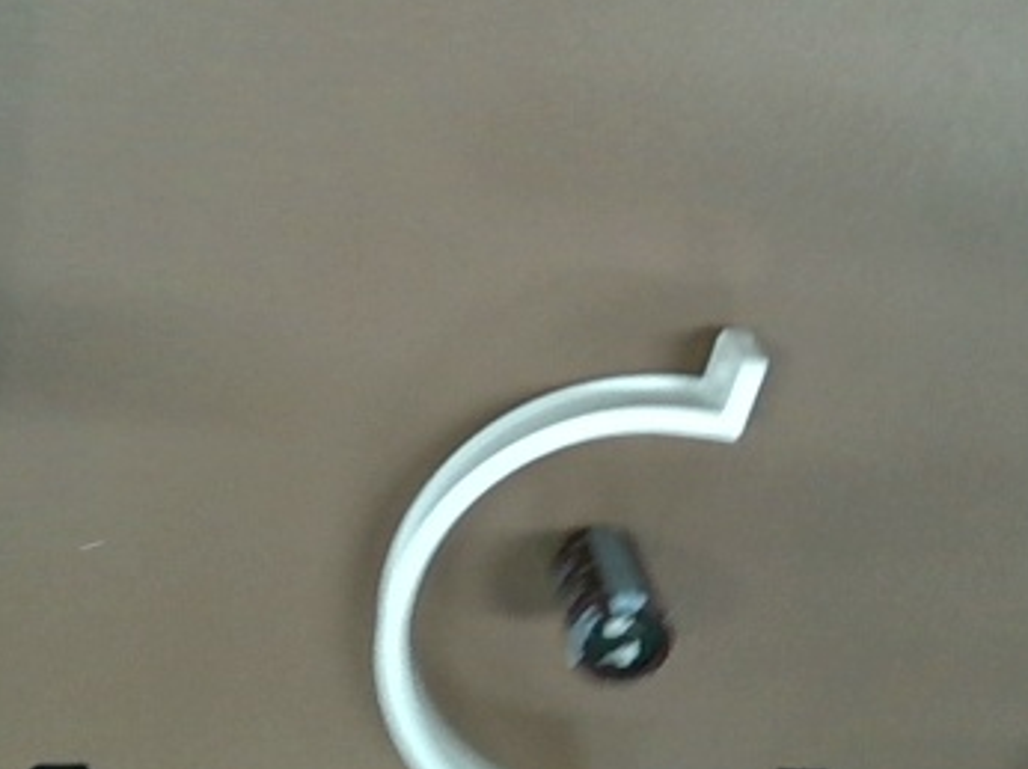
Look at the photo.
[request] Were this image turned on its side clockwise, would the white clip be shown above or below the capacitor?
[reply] above
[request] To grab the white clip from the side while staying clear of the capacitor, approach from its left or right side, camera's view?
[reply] left
